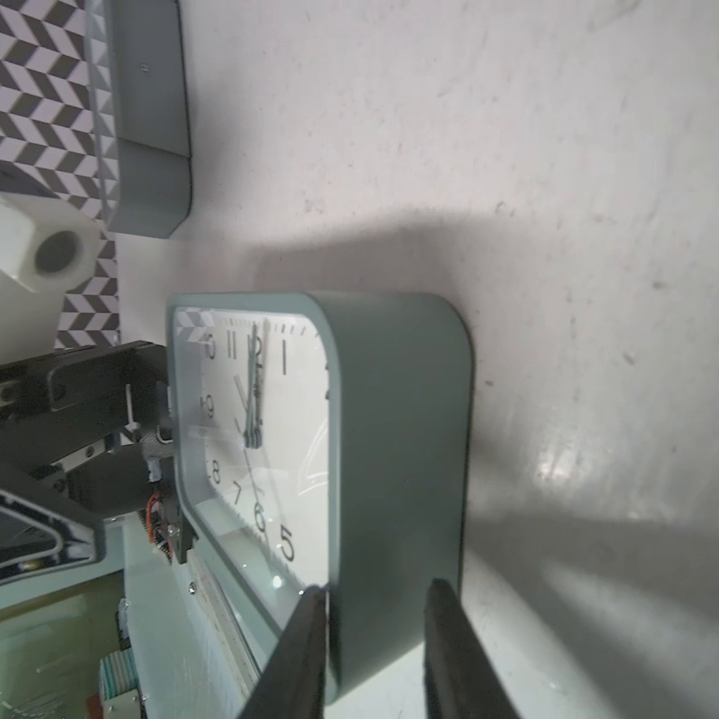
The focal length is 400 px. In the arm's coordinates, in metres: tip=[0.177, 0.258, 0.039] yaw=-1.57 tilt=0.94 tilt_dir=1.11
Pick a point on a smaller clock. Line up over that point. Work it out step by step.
Smaller clock: at (349, 490)
Where the gripper would land: (343, 597)
Gap right in the image ≈ 0.004 m
Gap up in the image ≈ 0.026 m
Image right, in the arm's axes = (cos(yaw), sin(yaw)) = (cos(-1.57), sin(-1.57)) = (0.001, -1.000)
Image up, in the arm's axes = (-sin(yaw), cos(yaw)) = (1.000, 0.001)
Move = gap right × image right + gap up × image up = 0.004 × (0.001, -1.000) + 0.026 × (1.000, 0.001) = (0.026, -0.004) m
Goal = tip + move = (0.177, 0.258) + (0.026, -0.004) = (0.203, 0.254) m
Length of the move = √(0.026² + (-0.004)²) = 0.026 m
Lined up to begin with (within 0.02 m)? 0.026 ≥ 0.02, so no
